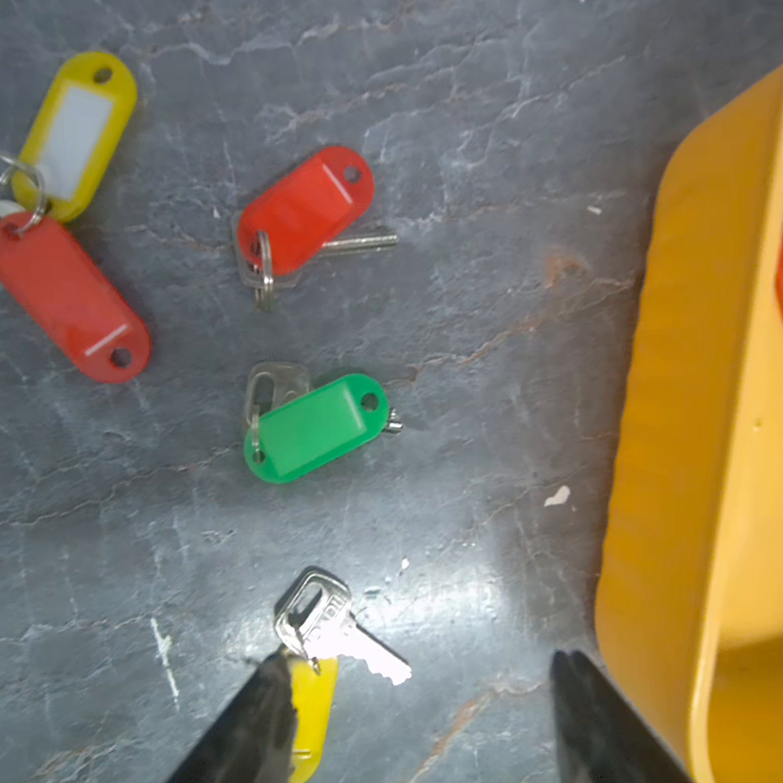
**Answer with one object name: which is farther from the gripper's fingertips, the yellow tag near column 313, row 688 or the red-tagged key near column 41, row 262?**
red-tagged key

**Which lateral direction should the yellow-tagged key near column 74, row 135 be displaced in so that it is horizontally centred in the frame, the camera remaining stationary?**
right

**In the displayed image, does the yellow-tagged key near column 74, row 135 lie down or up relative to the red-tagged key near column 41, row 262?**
up

